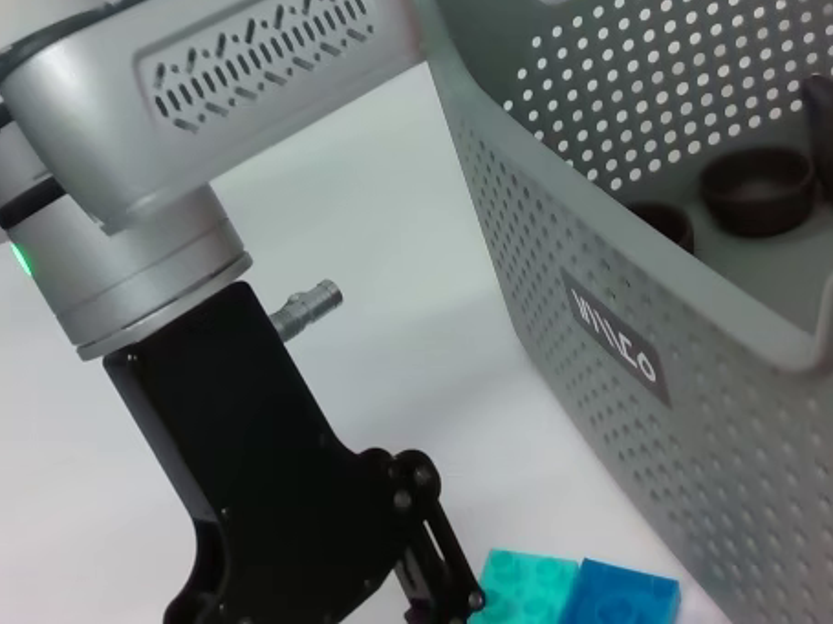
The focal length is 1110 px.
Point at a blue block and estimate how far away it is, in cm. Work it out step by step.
Location: (627, 597)
Edges: (572, 591), (680, 591)
Apparent size = 680 - 572 = 108 px
Real size: about 3.3 cm
Distance = focal length * real size / apparent size = 1110 * 3.3 / 108 = 33.9 cm
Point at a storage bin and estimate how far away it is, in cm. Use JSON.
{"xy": [603, 169], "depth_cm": 49.3}
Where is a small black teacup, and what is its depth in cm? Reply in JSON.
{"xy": [758, 185], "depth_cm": 49.2}
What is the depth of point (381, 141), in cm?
67.3
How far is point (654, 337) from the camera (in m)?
0.29
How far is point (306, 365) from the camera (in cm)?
51.5
